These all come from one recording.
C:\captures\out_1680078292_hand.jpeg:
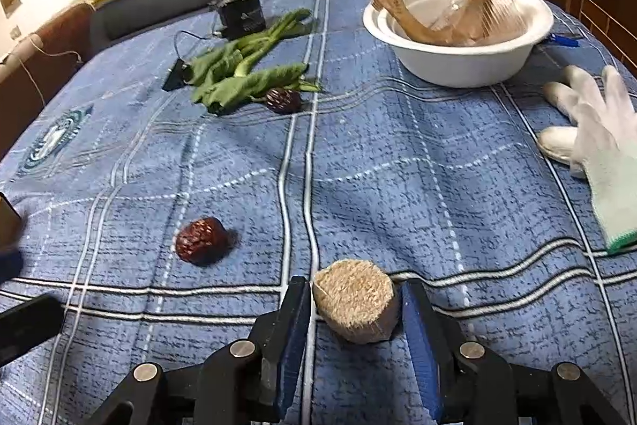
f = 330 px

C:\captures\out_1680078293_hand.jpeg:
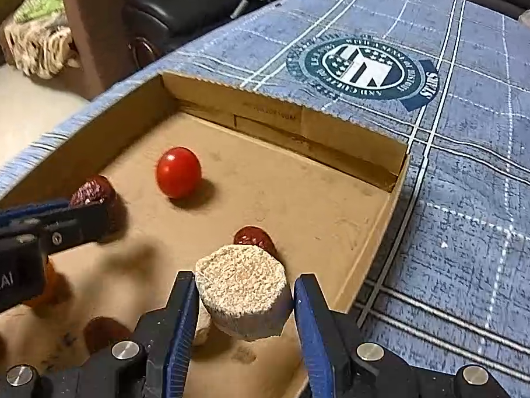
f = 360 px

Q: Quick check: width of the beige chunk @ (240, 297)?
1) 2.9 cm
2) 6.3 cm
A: 1) 2.9 cm
